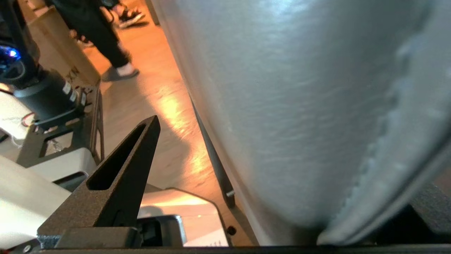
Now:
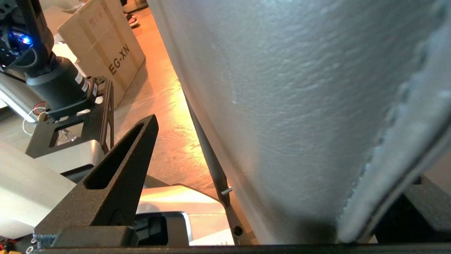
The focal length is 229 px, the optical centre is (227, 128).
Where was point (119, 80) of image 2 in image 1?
hidden
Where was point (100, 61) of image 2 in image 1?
hidden
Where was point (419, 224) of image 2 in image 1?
on the gripper
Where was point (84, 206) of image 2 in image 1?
on the gripper
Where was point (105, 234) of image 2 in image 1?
on the gripper
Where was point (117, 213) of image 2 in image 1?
on the gripper
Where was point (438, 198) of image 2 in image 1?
on the gripper
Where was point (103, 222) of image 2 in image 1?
on the gripper
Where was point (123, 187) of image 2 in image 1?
on the gripper
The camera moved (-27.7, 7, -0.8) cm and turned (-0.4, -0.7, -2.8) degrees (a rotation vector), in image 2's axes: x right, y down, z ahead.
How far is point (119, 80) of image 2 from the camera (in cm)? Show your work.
Match in image 1: hidden, so can't triangulate
Estimated depth ≈ 130.5 cm
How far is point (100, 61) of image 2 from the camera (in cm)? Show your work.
Match in image 1: hidden, so can't triangulate
Estimated depth ≈ 114.6 cm
